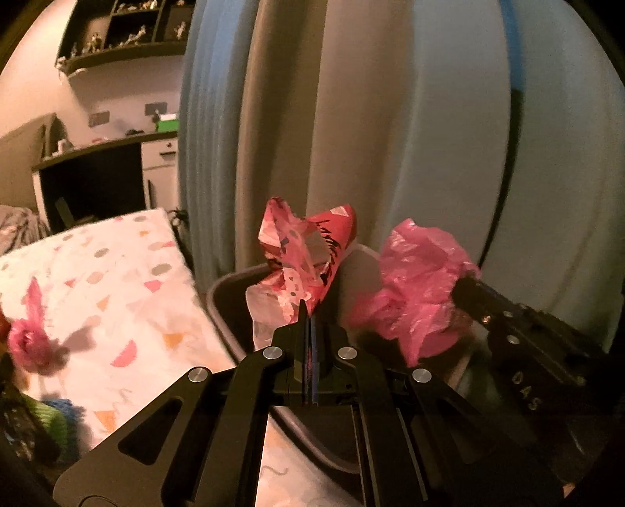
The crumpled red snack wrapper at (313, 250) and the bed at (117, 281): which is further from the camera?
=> Farther: the bed
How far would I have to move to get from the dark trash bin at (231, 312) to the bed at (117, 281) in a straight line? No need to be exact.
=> Just about 19 centimetres.
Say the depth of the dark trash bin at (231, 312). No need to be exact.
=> It's 23 centimetres away.
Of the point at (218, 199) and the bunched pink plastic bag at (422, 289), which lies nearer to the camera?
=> The bunched pink plastic bag at (422, 289), it seems.
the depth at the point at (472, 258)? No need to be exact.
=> 22 centimetres, roughly.
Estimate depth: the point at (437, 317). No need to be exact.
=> The camera is 13 centimetres from the point at (437, 317).
